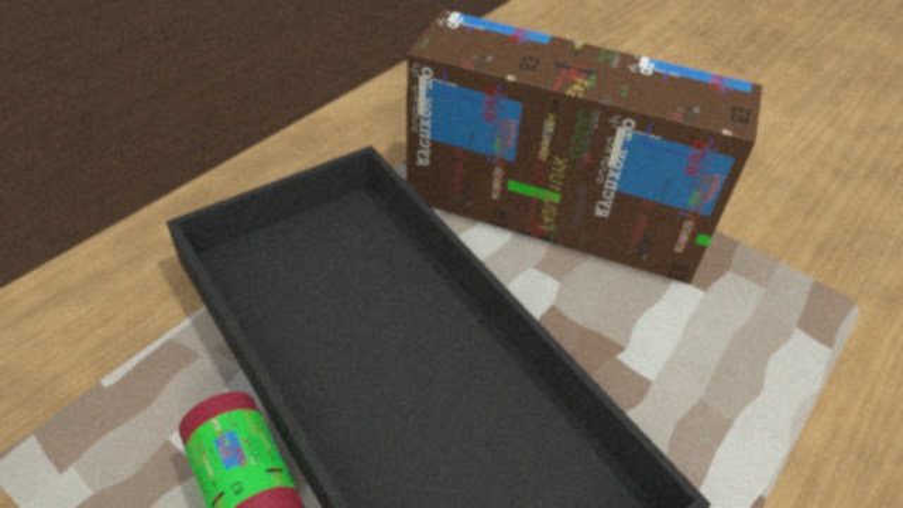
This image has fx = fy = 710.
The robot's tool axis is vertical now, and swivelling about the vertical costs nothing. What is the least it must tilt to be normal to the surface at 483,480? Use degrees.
approximately 0°
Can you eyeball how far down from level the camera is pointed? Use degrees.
approximately 47°
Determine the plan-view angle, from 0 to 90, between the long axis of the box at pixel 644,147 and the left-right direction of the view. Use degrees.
approximately 21°
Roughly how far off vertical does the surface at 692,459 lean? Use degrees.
approximately 90°
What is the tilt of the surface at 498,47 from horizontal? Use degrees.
approximately 0°
